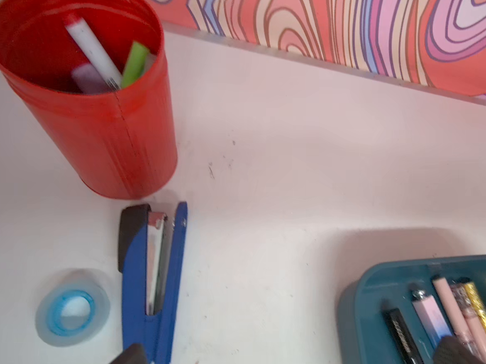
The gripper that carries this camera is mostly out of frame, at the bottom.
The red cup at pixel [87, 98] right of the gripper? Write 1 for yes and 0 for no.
0
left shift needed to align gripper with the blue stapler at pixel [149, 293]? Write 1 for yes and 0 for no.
1
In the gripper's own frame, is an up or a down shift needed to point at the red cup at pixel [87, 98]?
It's up.
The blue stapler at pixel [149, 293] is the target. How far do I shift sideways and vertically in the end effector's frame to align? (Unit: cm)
Move the gripper 12.0cm left and 9.8cm down.
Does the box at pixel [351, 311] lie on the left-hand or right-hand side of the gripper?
Going by the photo, right.
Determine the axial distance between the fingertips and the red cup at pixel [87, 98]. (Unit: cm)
The red cup at pixel [87, 98]: 12.0cm.
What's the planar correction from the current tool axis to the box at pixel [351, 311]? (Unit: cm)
Move 7.1cm right and 12.6cm down.
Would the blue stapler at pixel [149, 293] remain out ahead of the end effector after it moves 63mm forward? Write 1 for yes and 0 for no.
1
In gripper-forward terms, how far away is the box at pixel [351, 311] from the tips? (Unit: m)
0.137m along the approach axis.
